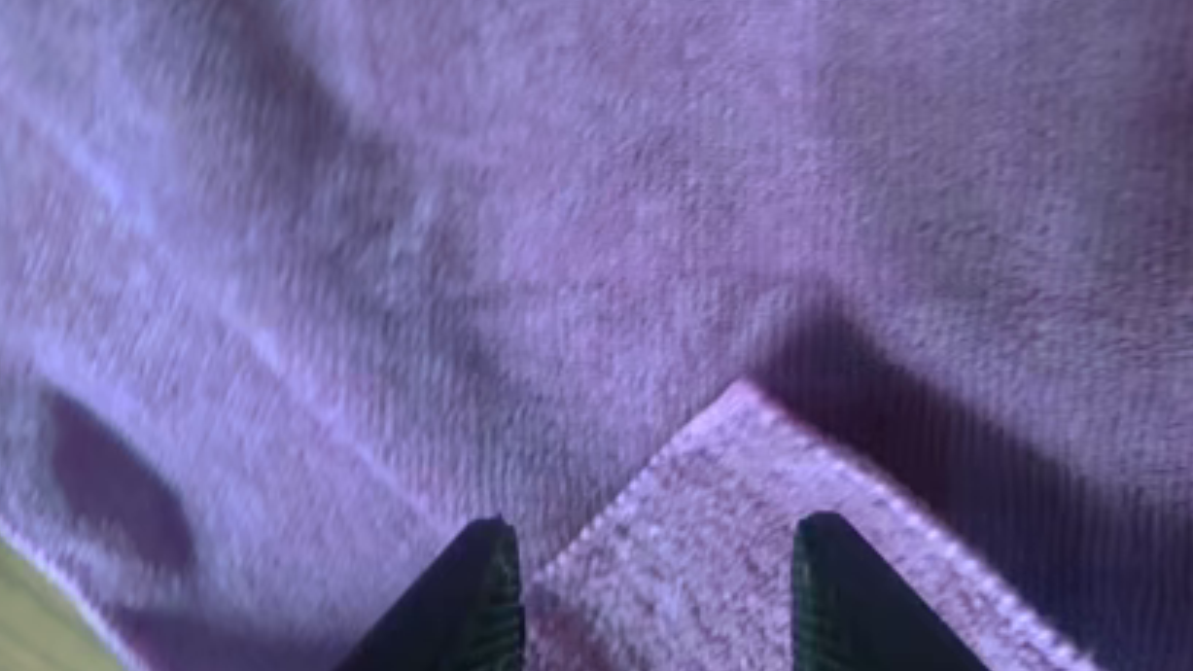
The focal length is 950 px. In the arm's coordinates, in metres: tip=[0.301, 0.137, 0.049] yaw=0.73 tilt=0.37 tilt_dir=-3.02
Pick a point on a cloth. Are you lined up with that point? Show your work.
Cloth: pixel (616, 132)
Spot straight below the gripper: (761, 377)
Offset right in the image ≈ -0.025 m
Offset up in the image ≈ 0.038 m
Image right, in the arm's axes = (cos(yaw), sin(yaw)) = (cos(0.73), sin(0.73)) = (0.745, 0.667)
Image up, in the arm's axes = (-sin(yaw), cos(yaw)) = (-0.667, 0.745)
Move = offset right * image right + offset up * image up = -0.025 * (0.745, 0.667) + 0.038 * (-0.667, 0.745) = (-0.044, 0.012) m
Target = tip + move = (0.301, 0.137) + (-0.044, 0.012) = (0.257, 0.149) m
Distance to move = sqrt((-0.044)^2 + 0.012^2) = 0.046 m
Lined up (within 0.02 m)? 0.046 >= 0.02, so no
